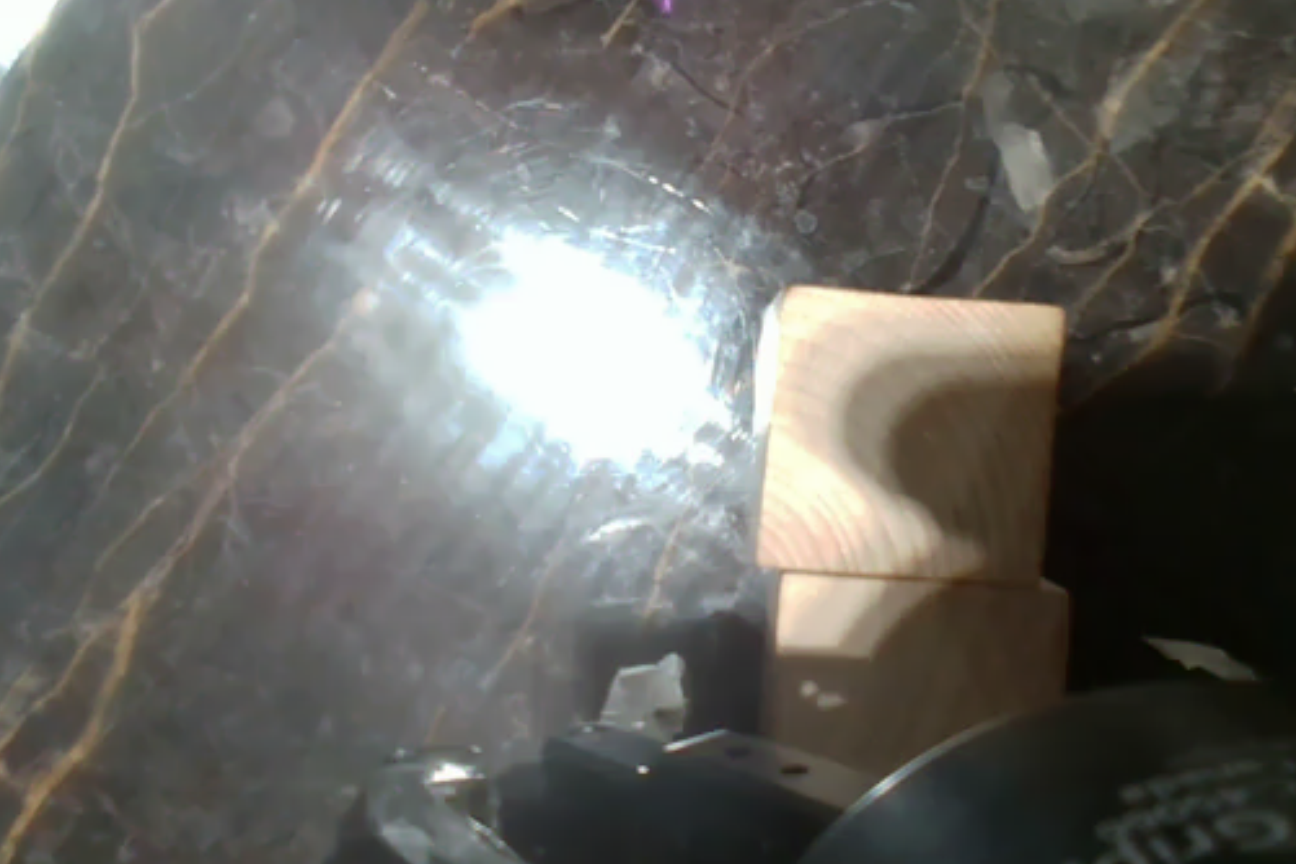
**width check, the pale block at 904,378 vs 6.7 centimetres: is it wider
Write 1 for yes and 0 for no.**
0

